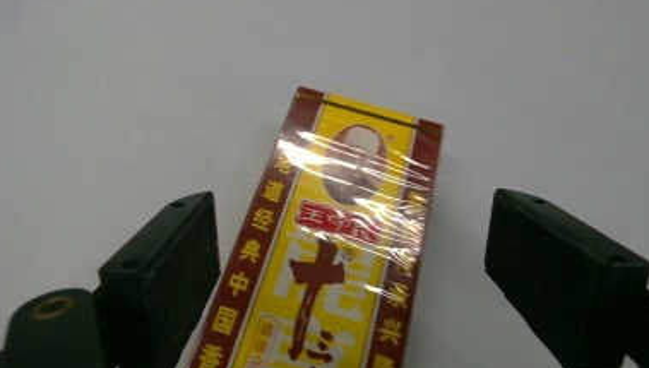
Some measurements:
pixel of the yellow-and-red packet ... (336,262)
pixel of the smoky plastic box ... Not in the image
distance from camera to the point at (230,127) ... 7 inches
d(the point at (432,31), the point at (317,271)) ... 6 inches
